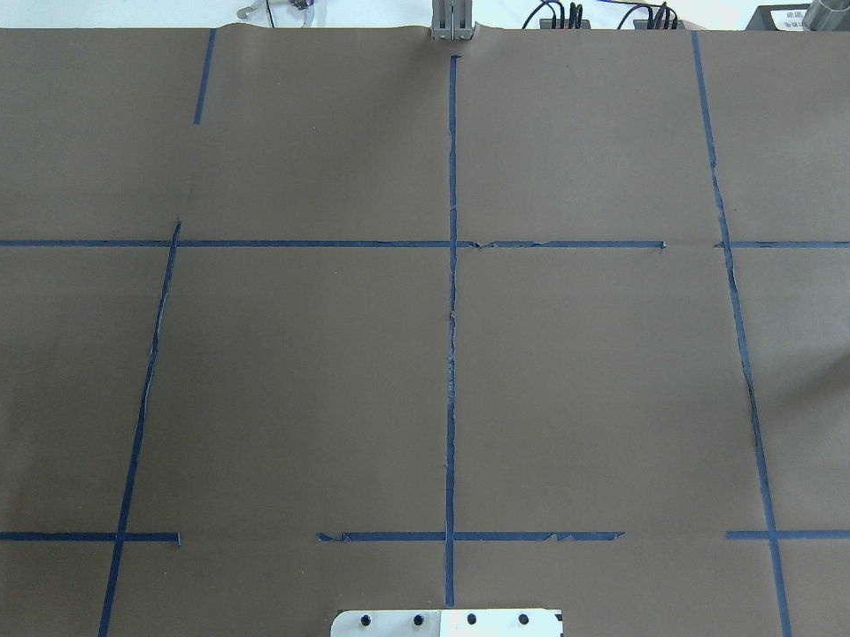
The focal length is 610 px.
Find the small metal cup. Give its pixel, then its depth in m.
(822, 15), 1.075 m
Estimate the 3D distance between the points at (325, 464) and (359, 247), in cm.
31.1
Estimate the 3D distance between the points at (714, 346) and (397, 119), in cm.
59.0
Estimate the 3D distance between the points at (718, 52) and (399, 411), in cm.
79.1
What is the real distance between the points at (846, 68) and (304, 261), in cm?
93.8
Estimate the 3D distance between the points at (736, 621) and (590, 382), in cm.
32.7
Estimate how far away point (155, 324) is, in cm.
85.1
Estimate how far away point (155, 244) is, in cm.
89.4
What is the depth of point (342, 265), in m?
0.888
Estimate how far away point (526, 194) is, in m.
0.931
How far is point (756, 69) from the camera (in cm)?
101.6
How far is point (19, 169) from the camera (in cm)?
93.3
